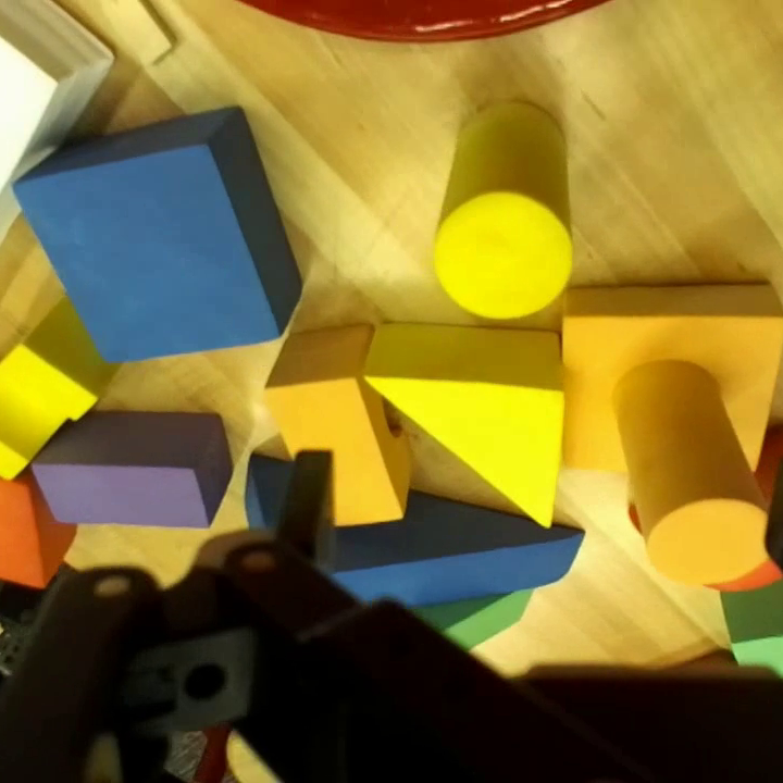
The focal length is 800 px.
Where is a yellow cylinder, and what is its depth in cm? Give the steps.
Location: (504, 252)
Edge pixels: (442, 209), (569, 209)
Apparent size = 569 - 442 = 127 px
Real size: about 3.4 cm
Distance from the camera = focal length * real size / apparent size = 800 * 3.4 / 127 = 21.4 cm
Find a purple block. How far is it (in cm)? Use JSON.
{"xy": [131, 495], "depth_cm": 35.1}
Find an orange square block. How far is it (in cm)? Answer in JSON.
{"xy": [593, 381], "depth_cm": 30.0}
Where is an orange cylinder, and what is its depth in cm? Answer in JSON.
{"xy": [708, 538], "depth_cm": 24.3}
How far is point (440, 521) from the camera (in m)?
0.369
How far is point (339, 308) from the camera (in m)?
0.324
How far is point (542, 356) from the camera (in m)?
0.302
